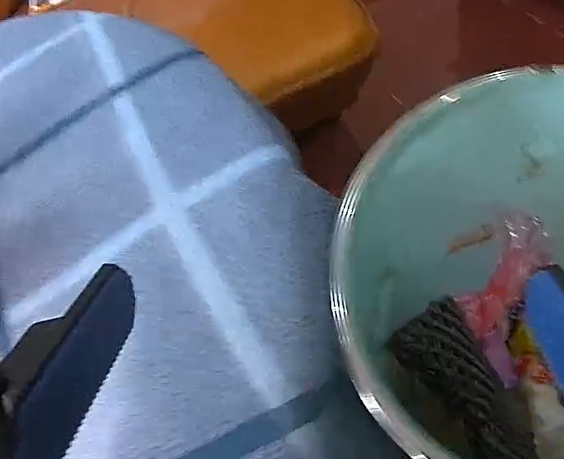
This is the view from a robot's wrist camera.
From the look of it, the cloth-covered bench located at (165, 249) is 210 mm from the camera.
The estimated depth of point (120, 204) from the camera is 230 mm.
Between point (58, 107) and point (515, 83), the greater distance from the camera belongs to point (58, 107).
The Euclidean distance from point (58, 107) to the cloth-covered bench located at (165, 249) measures 145 mm.
In this photo, of point (42, 201) and point (99, 452), the one closer to the camera is point (99, 452).
